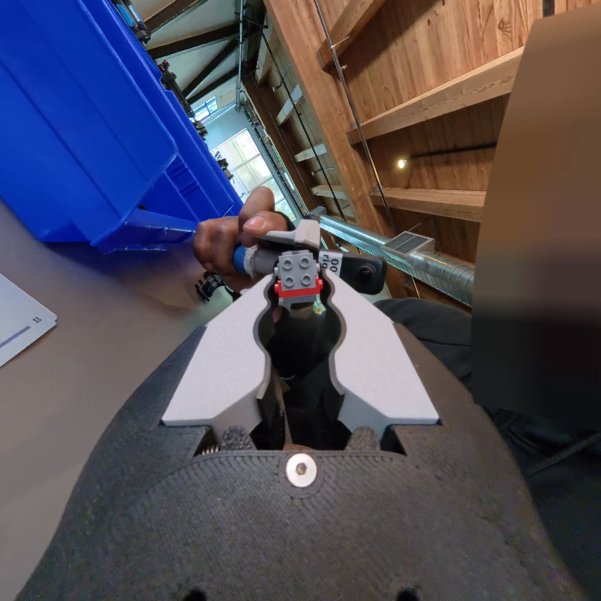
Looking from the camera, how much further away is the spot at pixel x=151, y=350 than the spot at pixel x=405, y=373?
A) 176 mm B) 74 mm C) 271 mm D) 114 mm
D)
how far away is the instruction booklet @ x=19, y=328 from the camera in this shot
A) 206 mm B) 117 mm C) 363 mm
B)
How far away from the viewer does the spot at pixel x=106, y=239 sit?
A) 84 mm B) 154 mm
B)
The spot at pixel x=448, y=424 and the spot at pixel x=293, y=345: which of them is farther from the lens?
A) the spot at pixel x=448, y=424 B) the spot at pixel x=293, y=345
B)
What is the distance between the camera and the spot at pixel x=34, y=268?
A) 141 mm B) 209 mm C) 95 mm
A)
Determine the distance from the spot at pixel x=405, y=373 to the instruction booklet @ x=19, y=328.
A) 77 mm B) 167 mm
B)
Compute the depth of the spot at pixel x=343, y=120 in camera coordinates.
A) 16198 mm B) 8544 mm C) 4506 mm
C)
